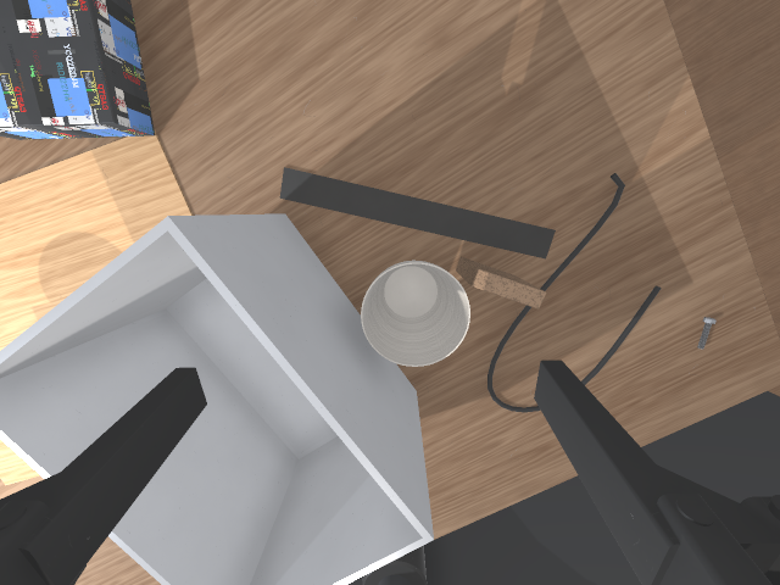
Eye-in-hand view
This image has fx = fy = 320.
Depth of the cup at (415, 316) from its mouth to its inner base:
8.8 centimetres
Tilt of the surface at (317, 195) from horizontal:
0 degrees
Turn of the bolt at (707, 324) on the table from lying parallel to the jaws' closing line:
84 degrees
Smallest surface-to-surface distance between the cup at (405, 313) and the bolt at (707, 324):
29.5 centimetres
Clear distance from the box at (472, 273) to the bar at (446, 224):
1.8 centimetres
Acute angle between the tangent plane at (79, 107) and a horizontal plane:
0 degrees
